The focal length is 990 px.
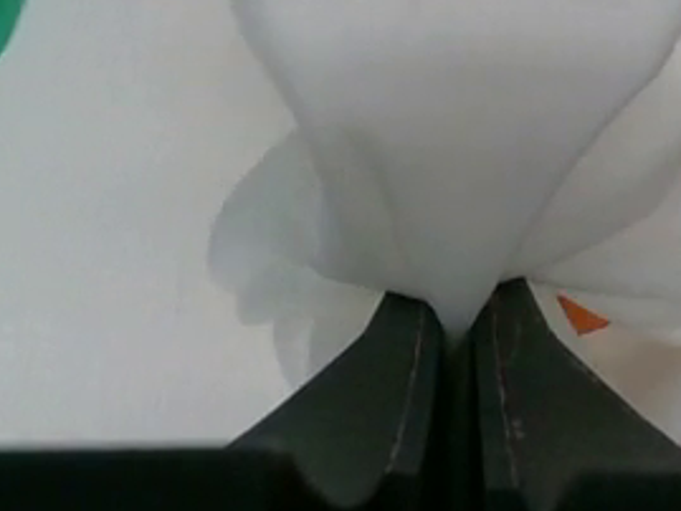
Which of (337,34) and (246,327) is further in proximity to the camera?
(246,327)

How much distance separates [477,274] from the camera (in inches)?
5.05

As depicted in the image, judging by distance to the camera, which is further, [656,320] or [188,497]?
[656,320]

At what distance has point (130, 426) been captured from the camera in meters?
0.470

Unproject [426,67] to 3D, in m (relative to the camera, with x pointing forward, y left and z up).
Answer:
(0.126, -0.011, 0.024)

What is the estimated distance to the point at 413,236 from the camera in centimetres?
12.8

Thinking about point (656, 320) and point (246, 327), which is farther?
point (246, 327)

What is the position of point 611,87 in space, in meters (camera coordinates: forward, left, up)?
(0.126, -0.036, 0.022)

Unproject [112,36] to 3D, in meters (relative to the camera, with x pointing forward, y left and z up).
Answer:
(0.485, 0.109, 0.106)

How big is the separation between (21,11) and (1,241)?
0.368 ft

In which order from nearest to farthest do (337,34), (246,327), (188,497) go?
(188,497) < (337,34) < (246,327)

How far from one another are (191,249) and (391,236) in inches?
13.78

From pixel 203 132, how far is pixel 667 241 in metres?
0.356

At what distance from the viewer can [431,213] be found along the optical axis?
12.8 centimetres

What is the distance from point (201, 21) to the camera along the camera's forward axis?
0.479 metres

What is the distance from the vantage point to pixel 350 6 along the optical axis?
0.127 meters

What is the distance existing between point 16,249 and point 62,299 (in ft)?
0.109

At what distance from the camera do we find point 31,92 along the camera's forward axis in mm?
490

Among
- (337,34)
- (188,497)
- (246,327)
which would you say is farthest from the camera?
(246,327)

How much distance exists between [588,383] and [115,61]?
425mm

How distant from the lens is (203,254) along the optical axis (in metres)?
0.470

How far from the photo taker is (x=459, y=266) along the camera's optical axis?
0.128 m

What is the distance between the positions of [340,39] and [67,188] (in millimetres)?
378
